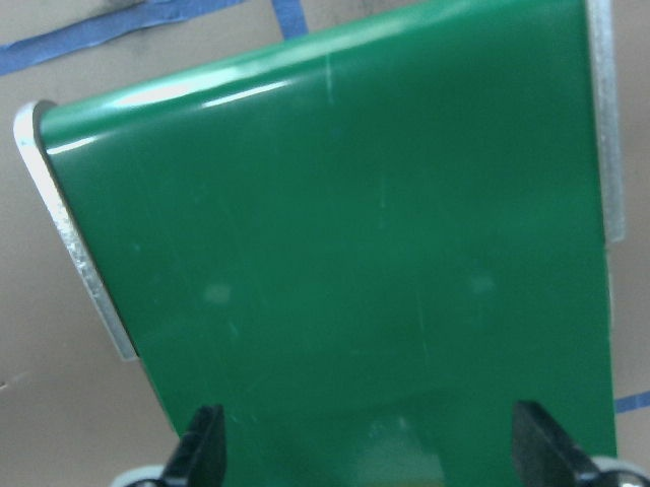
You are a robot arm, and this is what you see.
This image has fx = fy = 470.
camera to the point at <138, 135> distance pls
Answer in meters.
0.129m
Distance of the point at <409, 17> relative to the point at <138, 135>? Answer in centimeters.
8.0cm
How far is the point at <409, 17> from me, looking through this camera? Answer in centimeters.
12.4cm
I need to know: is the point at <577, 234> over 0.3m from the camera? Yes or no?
No
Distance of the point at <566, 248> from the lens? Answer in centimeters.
14.0cm
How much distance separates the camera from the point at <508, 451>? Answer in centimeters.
16.5cm
